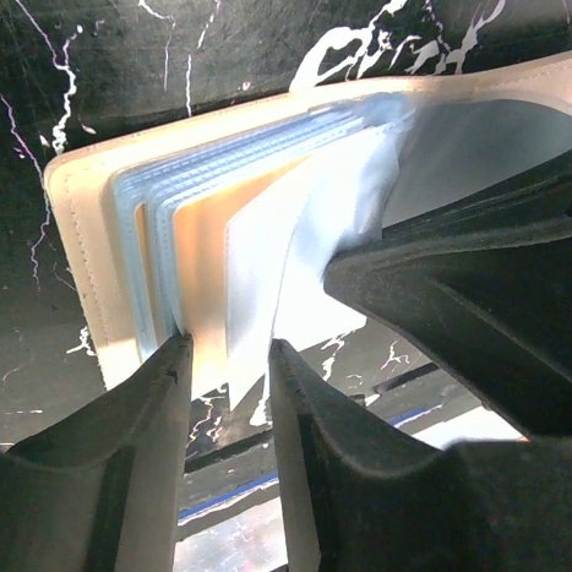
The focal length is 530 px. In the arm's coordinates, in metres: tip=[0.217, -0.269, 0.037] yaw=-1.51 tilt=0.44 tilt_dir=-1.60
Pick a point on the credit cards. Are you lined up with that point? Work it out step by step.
Credit cards: at (201, 254)
Where the gripper would land: (218, 328)
Gap right in the picture ≈ -0.003 m
Gap up in the picture ≈ 0.033 m
Picture right, in the arm's axes = (cos(yaw), sin(yaw)) = (cos(-1.51), sin(-1.51)) = (0.061, -0.998)
Picture up, in the arm's axes = (-sin(yaw), cos(yaw)) = (0.998, 0.061)
Move = gap right × picture right + gap up × picture up = -0.003 × (0.061, -0.998) + 0.033 × (0.998, 0.061) = (0.033, 0.005) m
Goal = tip + move = (0.217, -0.269) + (0.033, 0.005) = (0.250, -0.264) m
Distance to move = √(0.033² + 0.005²) = 0.033 m
Lined up (within 0.02 m)? 0.033 ≥ 0.02, so no
